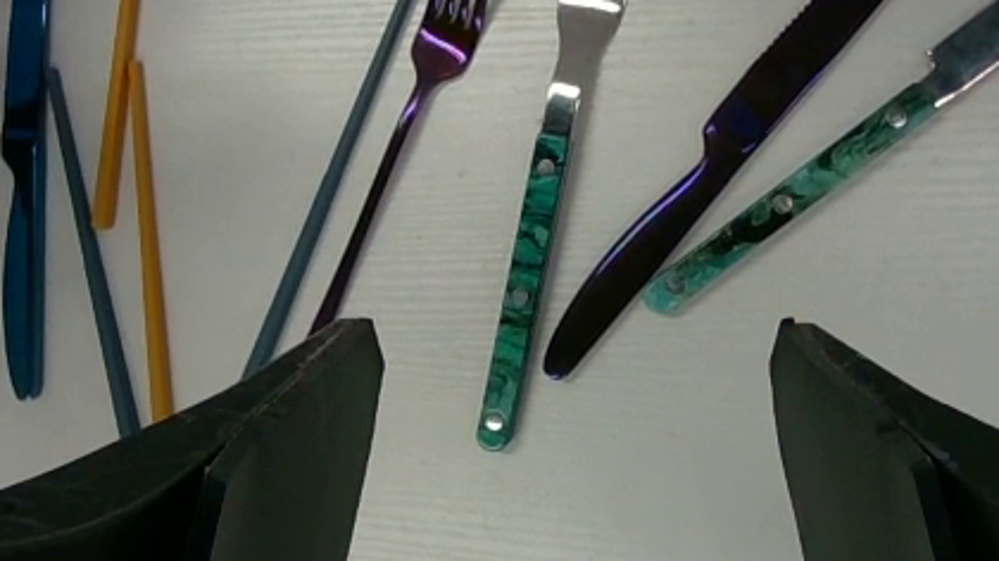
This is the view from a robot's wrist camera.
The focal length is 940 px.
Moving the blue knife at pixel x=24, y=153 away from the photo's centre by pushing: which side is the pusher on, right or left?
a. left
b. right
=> b
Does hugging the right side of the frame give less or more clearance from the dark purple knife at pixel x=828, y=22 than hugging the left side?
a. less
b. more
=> a
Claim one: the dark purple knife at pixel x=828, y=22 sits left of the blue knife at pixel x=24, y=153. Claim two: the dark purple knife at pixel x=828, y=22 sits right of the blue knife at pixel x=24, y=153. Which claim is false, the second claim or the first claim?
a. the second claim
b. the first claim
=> b
